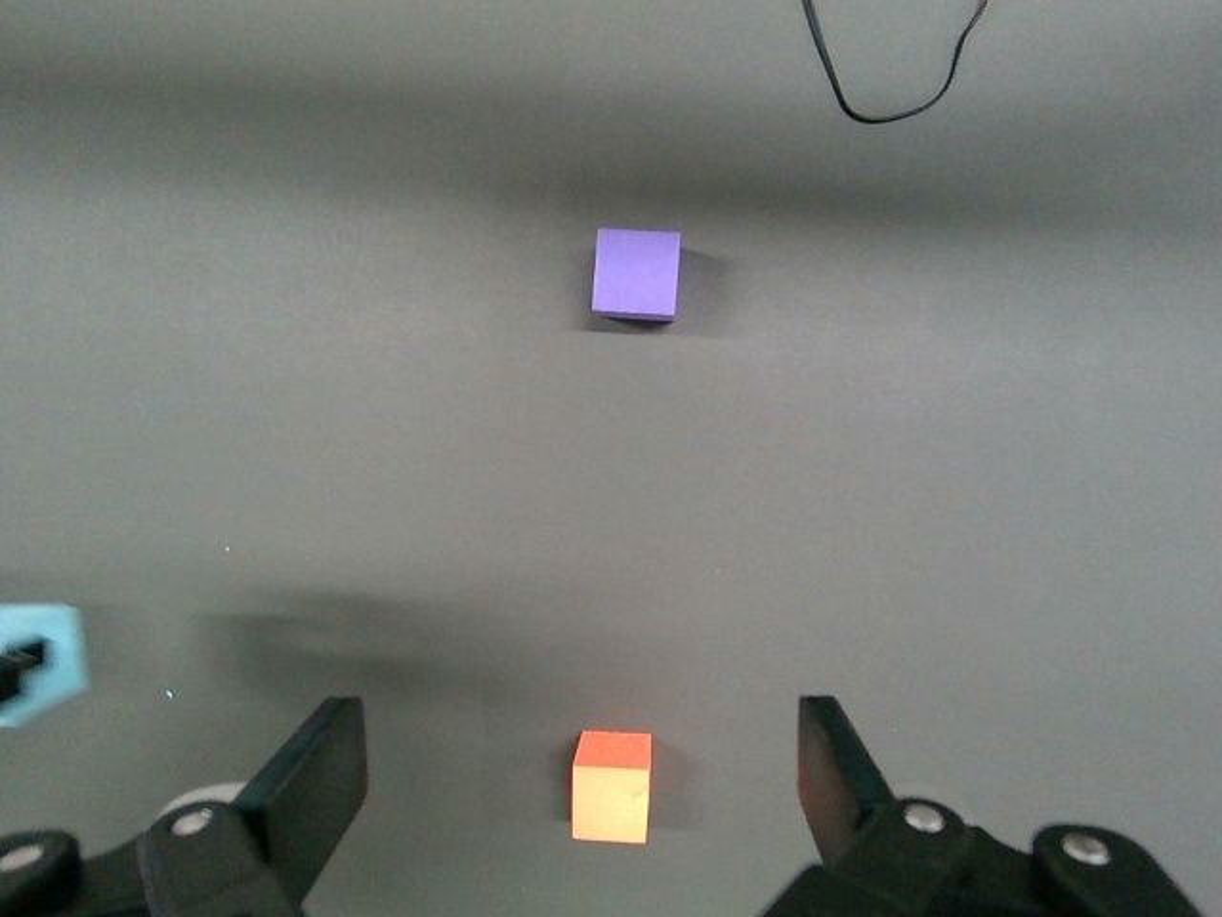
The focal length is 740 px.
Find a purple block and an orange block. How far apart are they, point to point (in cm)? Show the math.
Purple block: pixel (636, 272), depth ≈ 53.4 cm
Orange block: pixel (613, 788), depth ≈ 58.0 cm
Gap across the image ≈ 39.4 cm
Depth gap = 58.0 - 53.4 = 4.6 cm
Straight-line distance = √(gap across the image² + depth gap²) = √(39.4² + 4.6²) = 39.7 cm
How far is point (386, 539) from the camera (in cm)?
63.3
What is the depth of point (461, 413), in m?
0.616
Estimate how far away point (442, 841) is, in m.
0.659
